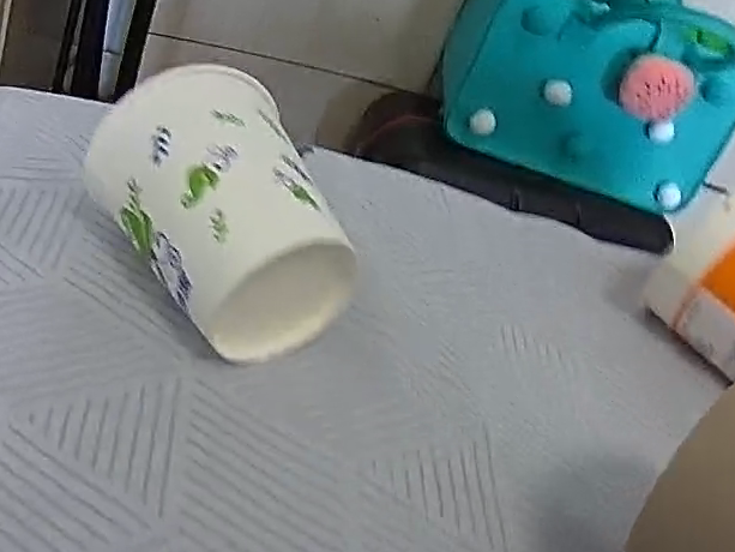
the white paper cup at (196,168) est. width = 5.7 cm
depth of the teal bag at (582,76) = 82.5 cm
